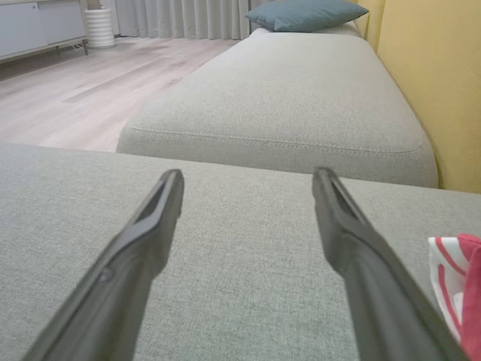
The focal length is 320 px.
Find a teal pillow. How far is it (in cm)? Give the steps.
Location: (313, 13)
Opposite edges: (254, 22), (359, 6)
Apparent size = sqrt((359 - 254)^2 + (22 - 6)^2) = 106 px
Physical size ≈ 51.9 cm
Depth = focal length * physical size / apparent size = 320 * 51.9 / 106 = 156.7 cm
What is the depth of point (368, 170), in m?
0.48
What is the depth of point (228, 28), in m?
3.65
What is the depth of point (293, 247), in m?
0.23
